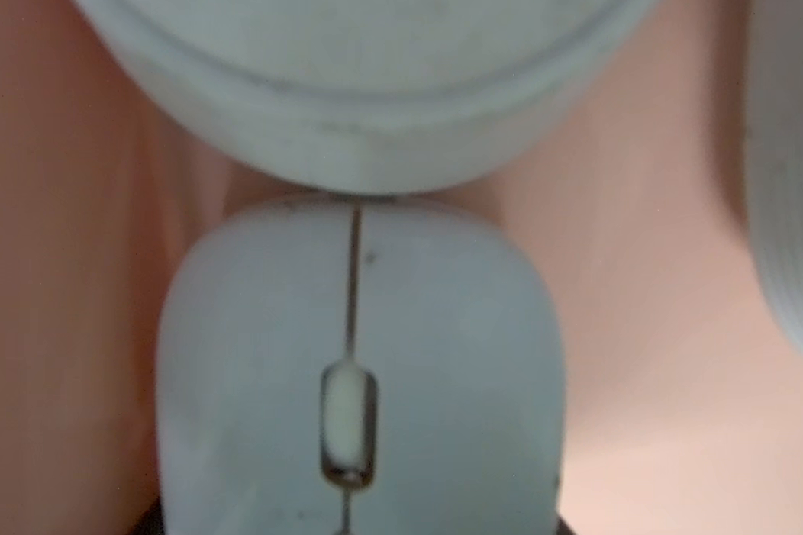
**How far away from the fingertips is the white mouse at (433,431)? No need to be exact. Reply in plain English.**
The Euclidean distance from the gripper fingertips to the white mouse at (433,431) is 0.04m.

